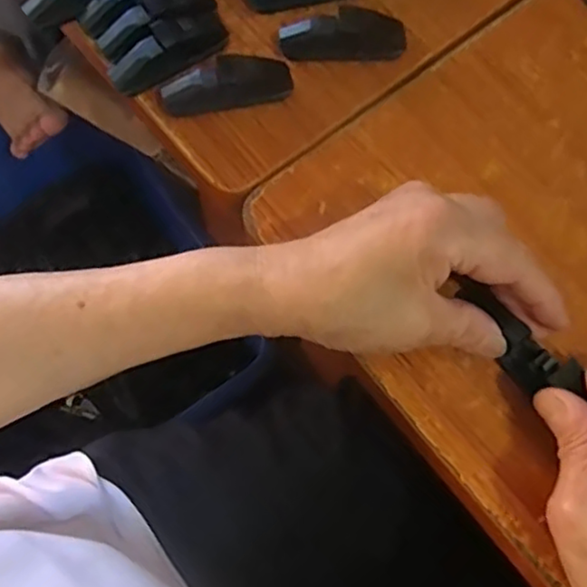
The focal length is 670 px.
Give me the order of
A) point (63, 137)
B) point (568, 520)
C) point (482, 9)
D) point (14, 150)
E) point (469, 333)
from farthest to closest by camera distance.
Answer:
point (63, 137) → point (14, 150) → point (482, 9) → point (469, 333) → point (568, 520)

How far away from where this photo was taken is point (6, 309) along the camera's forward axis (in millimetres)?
310

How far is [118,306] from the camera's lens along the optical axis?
1.014 feet

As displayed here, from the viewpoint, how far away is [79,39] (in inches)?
16.15

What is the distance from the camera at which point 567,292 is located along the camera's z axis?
36.5cm

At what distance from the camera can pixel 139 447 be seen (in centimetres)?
43.0

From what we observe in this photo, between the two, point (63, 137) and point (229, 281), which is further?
point (63, 137)

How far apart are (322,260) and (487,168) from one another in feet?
0.460

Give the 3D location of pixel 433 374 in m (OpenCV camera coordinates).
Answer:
(0.072, 0.042, 0.345)

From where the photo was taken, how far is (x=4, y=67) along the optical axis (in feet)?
2.253

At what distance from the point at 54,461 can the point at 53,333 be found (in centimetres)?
16.8

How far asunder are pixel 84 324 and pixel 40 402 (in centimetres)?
5.1

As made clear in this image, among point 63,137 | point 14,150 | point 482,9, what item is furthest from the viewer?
point 63,137

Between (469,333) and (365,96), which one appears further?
(365,96)

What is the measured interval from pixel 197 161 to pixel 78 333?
0.124 metres

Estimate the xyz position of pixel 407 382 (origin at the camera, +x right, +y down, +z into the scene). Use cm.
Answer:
(5.8, 4.6, 34.3)

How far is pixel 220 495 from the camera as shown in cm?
43.0

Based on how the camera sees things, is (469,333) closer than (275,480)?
Yes

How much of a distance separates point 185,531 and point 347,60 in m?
0.310

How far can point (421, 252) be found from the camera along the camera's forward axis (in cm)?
29.4

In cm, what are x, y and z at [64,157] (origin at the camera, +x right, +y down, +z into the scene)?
(-27.2, -16.2, 79.9)

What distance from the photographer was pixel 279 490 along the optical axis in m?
0.432
